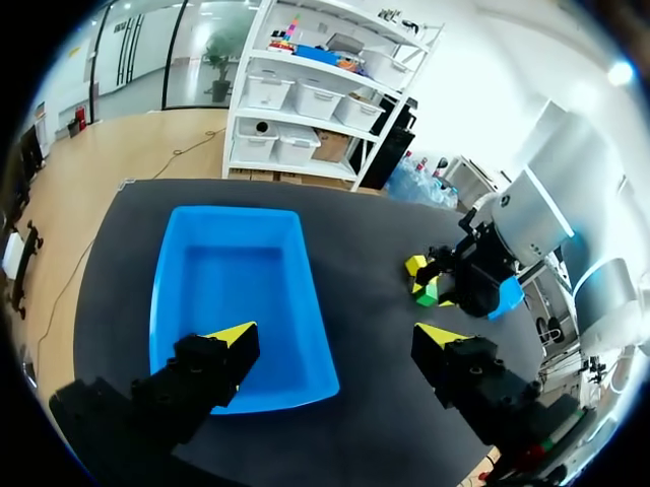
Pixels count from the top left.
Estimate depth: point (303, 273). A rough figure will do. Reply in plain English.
Approximately 24 centimetres.
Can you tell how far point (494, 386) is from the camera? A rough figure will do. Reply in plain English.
Somewhere near 5 centimetres.
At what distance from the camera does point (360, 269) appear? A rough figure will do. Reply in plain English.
Close to 36 centimetres.
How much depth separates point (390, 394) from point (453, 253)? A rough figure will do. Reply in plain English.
4 centimetres.
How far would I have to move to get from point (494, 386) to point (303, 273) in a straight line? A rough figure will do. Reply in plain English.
Around 22 centimetres, point to point.
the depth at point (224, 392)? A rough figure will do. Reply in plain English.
Approximately 6 centimetres.
